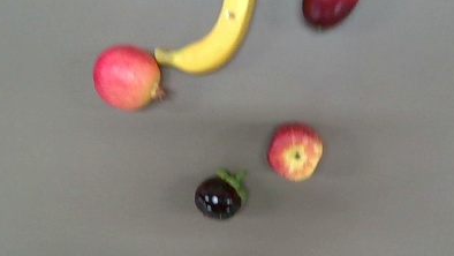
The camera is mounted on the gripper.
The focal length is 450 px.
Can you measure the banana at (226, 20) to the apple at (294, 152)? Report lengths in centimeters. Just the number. 17
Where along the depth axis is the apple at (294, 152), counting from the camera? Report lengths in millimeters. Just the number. 530
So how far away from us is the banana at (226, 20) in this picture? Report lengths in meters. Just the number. 0.52
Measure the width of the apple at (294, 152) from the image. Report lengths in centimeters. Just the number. 6
